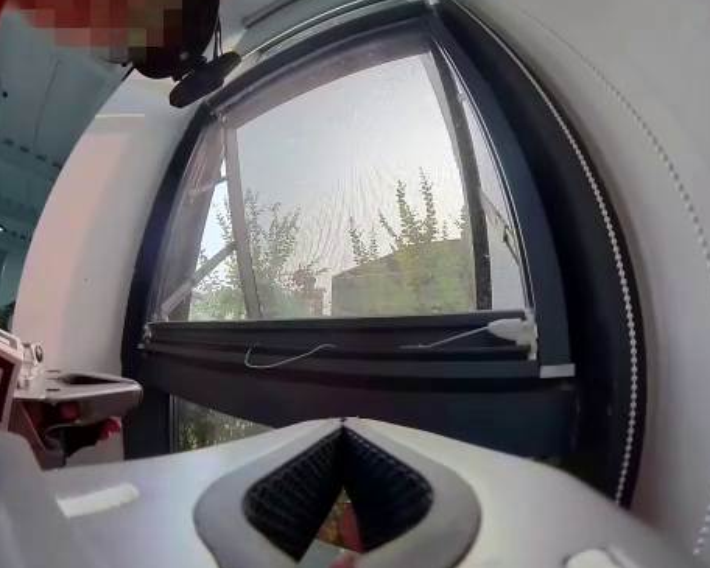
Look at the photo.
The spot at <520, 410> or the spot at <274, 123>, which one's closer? The spot at <520, 410>
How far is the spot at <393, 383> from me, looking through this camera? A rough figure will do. 22 centimetres
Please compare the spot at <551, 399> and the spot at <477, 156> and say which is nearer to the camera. The spot at <551, 399>
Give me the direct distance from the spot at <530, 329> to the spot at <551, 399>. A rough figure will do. 7 centimetres
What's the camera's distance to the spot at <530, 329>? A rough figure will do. 18 centimetres
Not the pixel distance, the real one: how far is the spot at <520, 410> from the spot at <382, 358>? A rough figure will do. 14 centimetres
